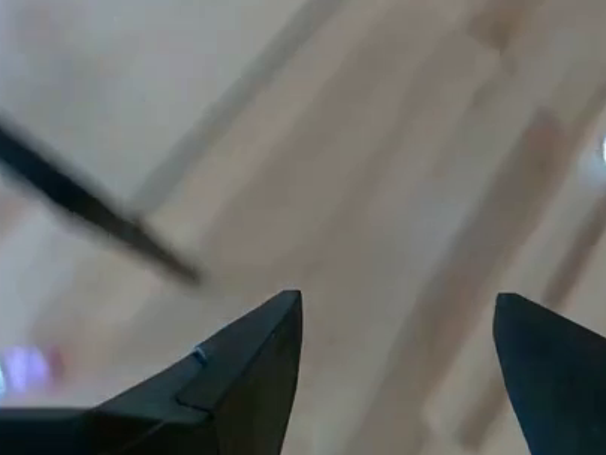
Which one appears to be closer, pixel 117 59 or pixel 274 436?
pixel 274 436

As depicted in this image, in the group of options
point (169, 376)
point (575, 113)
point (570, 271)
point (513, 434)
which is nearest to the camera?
point (169, 376)

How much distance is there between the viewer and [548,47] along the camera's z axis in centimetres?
34.4

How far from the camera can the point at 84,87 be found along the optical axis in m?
0.326

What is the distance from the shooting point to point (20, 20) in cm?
33.4

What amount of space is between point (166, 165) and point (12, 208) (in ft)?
0.298

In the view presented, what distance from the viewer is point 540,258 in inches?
12.19

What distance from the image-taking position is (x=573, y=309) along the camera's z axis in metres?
0.303

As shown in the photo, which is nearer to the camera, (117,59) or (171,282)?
(171,282)

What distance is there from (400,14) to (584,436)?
33.6 cm

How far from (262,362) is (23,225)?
0.920 feet

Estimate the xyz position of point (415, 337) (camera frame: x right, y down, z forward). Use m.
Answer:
(0.071, 0.069, 0.297)

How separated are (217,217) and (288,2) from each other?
0.529ft

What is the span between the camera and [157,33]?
335 millimetres

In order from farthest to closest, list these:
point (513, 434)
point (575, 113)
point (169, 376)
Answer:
point (575, 113) → point (513, 434) → point (169, 376)

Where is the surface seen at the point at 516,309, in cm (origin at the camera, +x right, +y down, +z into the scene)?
(4.2, 1.6, 9.1)

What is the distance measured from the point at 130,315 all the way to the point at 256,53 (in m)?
0.187

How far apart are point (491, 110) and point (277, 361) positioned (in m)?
0.303

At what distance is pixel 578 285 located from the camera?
0.306 metres

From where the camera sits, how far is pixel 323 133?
324 mm

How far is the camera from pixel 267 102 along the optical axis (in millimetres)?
328

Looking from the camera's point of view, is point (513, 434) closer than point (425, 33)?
Yes

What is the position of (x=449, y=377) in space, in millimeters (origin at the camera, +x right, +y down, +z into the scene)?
(91, 94, 292)
